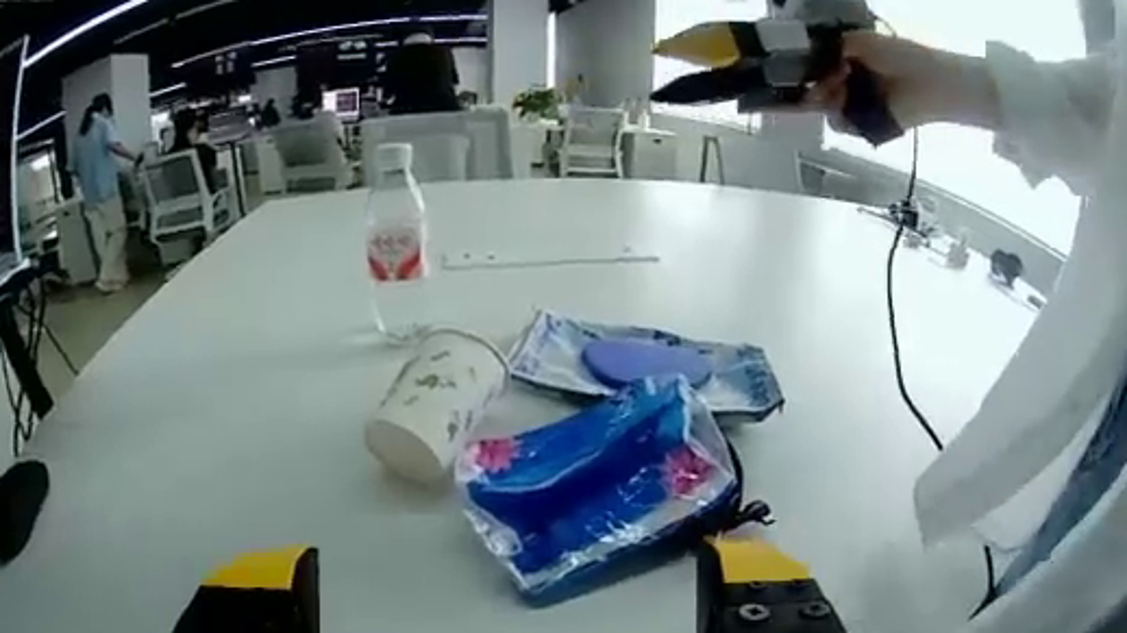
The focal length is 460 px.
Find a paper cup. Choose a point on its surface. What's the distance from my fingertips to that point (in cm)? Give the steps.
Where the fingertips would meet: pixel (499, 525), depth ≈ 12.4 cm
Paper cup: pixel (429, 407), depth ≈ 24.7 cm
Forward = object depth − fingertip depth = 24.7 − 12.4 = 12.3 cm
Right of the fingertips ≈ -4.0 cm
Down from the fingertips ≈ -1.8 cm
Distance = √(forward² + right² + down²) = √(12.3² + (-4.0)² + (-1.8)²) = 13.1 cm
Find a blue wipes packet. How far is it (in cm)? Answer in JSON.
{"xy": [595, 490], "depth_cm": 23.1}
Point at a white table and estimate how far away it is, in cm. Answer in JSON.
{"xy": [190, 418], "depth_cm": 30.9}
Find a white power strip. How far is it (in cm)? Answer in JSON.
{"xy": [529, 259], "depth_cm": 59.6}
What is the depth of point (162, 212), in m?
2.23
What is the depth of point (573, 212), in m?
0.83
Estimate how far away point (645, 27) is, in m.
3.78
